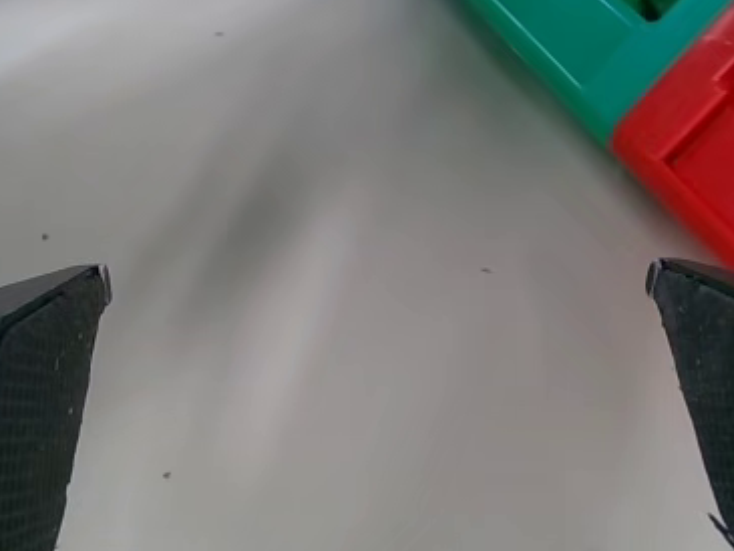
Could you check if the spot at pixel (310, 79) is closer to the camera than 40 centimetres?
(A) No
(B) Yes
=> B
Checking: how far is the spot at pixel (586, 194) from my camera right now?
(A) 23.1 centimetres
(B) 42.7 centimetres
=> A
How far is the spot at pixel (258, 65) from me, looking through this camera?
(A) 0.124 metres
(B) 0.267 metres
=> B
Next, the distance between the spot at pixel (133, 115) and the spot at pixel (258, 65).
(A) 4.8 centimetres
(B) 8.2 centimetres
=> A
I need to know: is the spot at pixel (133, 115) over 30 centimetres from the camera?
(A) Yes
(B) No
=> B
